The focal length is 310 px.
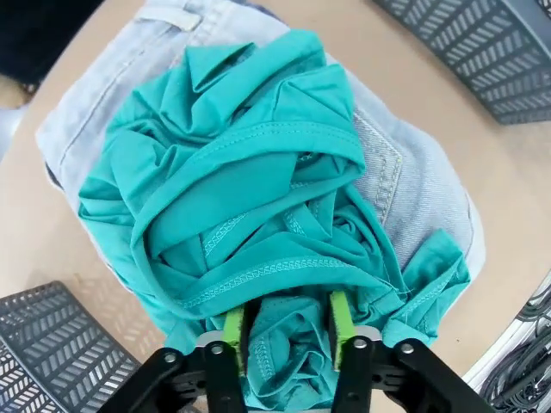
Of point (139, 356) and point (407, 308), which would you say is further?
point (139, 356)

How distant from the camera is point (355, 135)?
0.149 m

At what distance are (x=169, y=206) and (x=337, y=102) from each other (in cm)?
9.2

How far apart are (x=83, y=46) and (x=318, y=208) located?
0.310m

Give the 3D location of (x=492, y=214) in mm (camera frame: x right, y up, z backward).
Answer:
(220, -7, -265)

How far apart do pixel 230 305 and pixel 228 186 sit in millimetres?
52

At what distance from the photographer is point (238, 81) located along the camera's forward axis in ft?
0.455

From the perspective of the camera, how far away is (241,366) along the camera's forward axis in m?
0.102

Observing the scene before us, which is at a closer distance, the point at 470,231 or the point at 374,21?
the point at 470,231

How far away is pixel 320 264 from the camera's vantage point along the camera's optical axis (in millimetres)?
134

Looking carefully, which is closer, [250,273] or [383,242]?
[250,273]

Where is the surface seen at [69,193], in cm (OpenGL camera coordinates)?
(-13.1, 0.9, -17.0)

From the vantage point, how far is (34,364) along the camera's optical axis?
18.1 centimetres

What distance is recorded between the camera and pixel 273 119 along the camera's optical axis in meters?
0.136

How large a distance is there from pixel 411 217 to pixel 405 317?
0.188 ft

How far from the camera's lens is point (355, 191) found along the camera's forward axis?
0.530 feet

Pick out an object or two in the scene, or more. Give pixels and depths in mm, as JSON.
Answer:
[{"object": "crumpled teal-green shirt", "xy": [250, 172], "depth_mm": 139}]

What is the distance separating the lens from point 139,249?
0.135 m
